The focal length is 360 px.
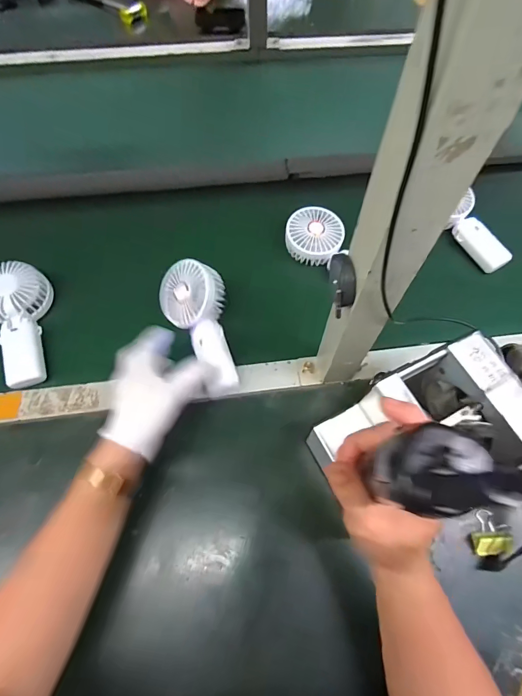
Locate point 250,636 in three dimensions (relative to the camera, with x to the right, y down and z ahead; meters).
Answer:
(-0.011, 0.320, 0.390)

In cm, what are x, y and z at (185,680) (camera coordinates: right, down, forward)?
(-7.6, 33.8, 35.6)

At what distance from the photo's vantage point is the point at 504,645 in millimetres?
353

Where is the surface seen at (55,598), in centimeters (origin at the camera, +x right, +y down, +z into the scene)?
(-17.1, 21.0, 30.0)

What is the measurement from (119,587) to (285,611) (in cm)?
18.7

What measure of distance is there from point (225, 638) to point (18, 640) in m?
0.203

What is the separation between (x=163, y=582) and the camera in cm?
38.0

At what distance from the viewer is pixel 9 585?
29.0 cm

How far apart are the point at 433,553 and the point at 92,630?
359 mm

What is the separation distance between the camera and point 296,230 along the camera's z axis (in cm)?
54.7

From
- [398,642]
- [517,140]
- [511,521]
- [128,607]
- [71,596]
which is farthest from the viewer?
[517,140]

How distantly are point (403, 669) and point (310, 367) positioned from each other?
31.3cm

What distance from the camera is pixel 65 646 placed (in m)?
0.303

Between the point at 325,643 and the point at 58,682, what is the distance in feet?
0.875

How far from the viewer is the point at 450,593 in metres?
0.378

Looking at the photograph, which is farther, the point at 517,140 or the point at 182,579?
the point at 517,140

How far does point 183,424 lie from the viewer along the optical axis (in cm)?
42.5

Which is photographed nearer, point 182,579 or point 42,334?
point 182,579

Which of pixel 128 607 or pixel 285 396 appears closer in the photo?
pixel 128 607

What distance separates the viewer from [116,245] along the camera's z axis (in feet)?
1.919

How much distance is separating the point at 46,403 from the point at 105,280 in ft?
0.706

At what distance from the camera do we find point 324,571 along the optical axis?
1.384ft

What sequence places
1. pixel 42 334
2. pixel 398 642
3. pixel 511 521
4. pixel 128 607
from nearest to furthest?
pixel 398 642, pixel 128 607, pixel 511 521, pixel 42 334
